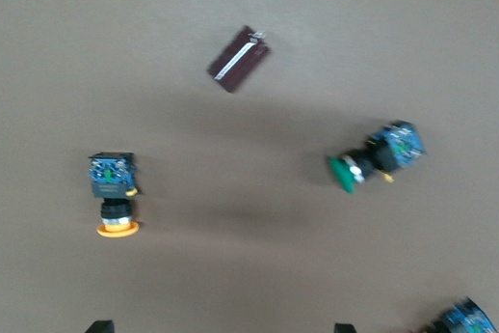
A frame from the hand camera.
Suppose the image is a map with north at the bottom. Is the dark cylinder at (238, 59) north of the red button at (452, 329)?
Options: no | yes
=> no
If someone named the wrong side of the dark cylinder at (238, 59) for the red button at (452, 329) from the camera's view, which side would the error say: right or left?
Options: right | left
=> left
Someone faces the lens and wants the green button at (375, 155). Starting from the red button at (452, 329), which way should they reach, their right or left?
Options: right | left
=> right
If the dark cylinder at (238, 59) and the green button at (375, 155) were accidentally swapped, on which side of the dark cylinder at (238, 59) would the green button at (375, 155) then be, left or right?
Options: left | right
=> left
